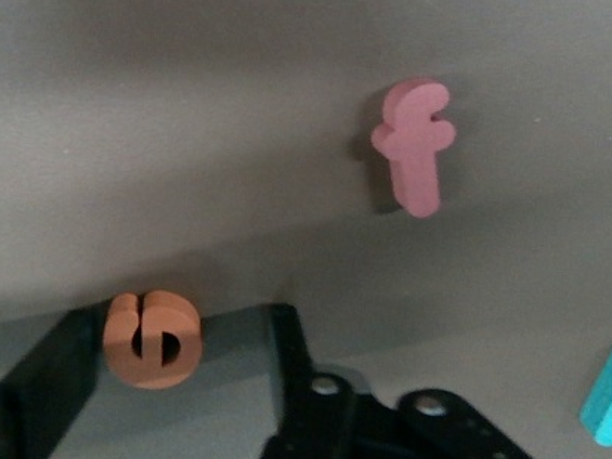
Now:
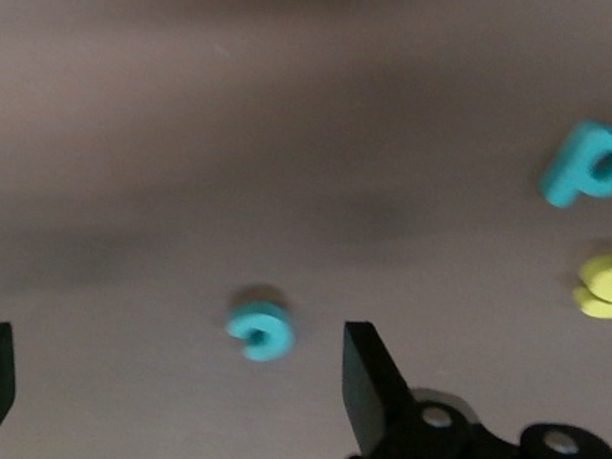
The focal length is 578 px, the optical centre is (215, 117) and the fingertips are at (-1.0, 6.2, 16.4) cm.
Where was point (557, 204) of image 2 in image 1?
[607, 443]
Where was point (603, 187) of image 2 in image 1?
out of view
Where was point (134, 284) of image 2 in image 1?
out of view
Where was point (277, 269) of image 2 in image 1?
out of view
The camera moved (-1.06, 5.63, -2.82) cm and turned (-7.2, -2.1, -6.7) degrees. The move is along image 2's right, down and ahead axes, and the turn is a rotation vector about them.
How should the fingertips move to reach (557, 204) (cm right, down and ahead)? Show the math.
Match in image 1: (607, 443)
Lens distortion: small
With the camera's turn undone = (607, 443) rotated by (7.2, 2.1, 6.7) degrees = (577, 401)
Parallax in y = 401 − 204 = 197 px
Pixels from centre = 401 − 117 = 284 px
Depth = (focal length × move down − pixels from centre × move ahead) ÷ parallax = (578 × 5.63 − 284 × (-2.82)) ÷ 197 = (3254.14 − (-800.88)) ÷ 197 = 4055.02 ÷ 197 = 20.6 cm
Right of the camera = (x − centre x) × depth ÷ focal length = (557 − 215) × 20.6 ÷ 578 = 12.2 cm
Down from the camera = (y − centre y) × depth ÷ focal length = (204 − 117) × 20.6 ÷ 578 = 3.1 cm
From the fingertips = (right, down, depth) − fingertips = (12.2, 3.1, 20.6) − (-1.0, 6.2, 16.4) = (13.2, -3.1, 4.2) cm
Between the fingers? no
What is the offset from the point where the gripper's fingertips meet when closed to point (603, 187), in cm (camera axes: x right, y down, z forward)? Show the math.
Match in image 1: out of view, so can't triangulate
Estimated depth ≈ 19.9 cm
Right of the camera = (x − centre x) × depth ÷ focal length = (603 − 215) × 19.9 ÷ 578 = 13.4 cm
Down from the camera = (y − centre y) × depth ÷ focal length = (187 − 117) × 19.9 ÷ 578 = 2.4 cm
From the fingertips = (right, down, depth) − fingertips = (13.4, 2.4, 19.9) − (-1.0, 6.2, 16.4) = (14.4, -3.8, 3.5) cm
Between the fingers? no
